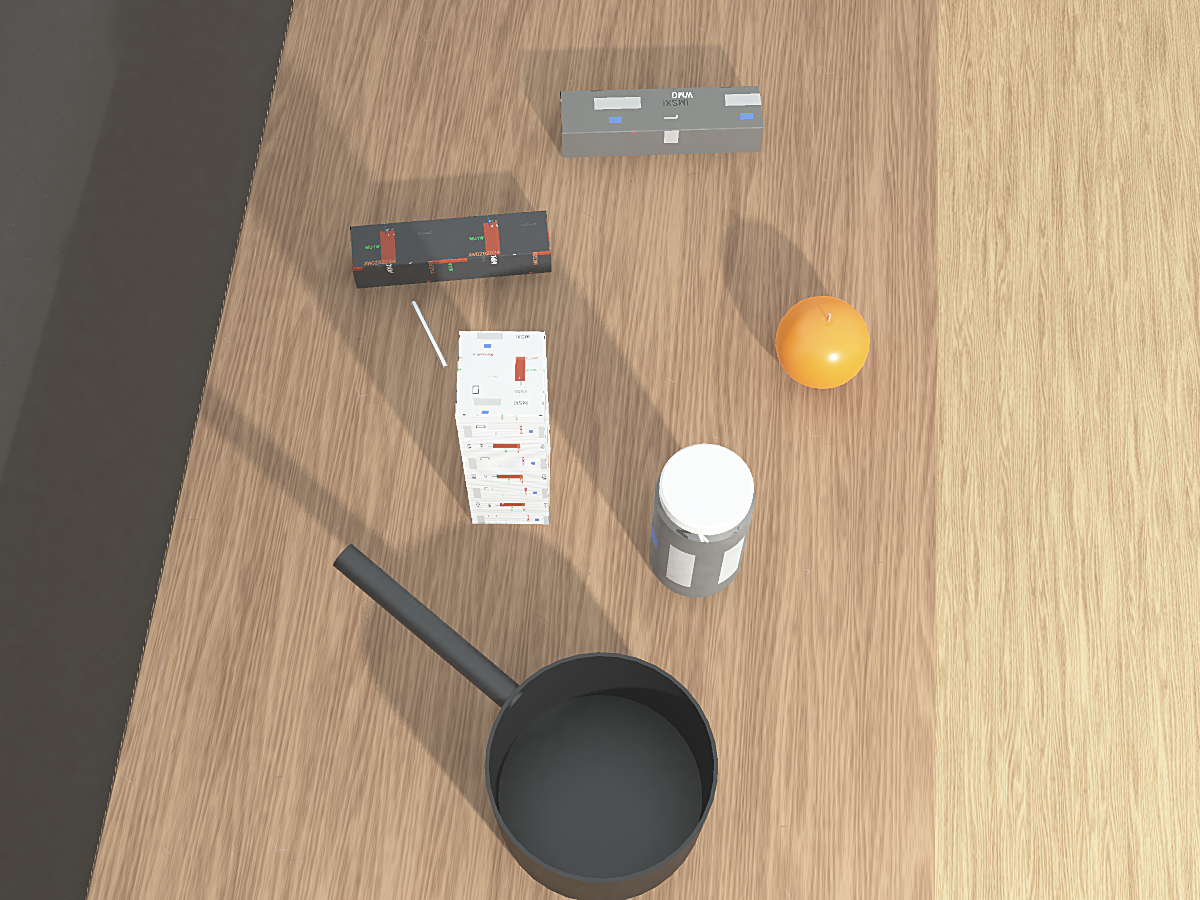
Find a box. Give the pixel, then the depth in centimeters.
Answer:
(504, 425), 117.1 centimeters

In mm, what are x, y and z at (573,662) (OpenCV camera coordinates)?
(-20, 160, 1194)

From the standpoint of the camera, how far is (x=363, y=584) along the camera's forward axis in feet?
3.906

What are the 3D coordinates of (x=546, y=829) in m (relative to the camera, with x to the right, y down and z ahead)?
(-0.041, 0.293, 1.224)

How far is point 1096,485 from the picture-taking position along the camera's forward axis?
2115mm

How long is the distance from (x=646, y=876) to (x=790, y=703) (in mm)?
211

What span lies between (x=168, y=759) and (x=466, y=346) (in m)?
0.407

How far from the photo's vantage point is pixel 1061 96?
2.395m

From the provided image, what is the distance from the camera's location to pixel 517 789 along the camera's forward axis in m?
1.238

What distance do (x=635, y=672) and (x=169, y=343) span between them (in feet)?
3.348

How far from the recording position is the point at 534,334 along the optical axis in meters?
1.186

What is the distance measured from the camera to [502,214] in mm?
1433

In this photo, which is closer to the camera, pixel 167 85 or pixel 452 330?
pixel 452 330

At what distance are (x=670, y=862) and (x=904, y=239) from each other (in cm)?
63.4

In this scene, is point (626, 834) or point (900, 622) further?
point (900, 622)

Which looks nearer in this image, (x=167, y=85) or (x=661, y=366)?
(x=661, y=366)

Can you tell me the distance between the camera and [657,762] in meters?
1.248

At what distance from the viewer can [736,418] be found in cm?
138.4
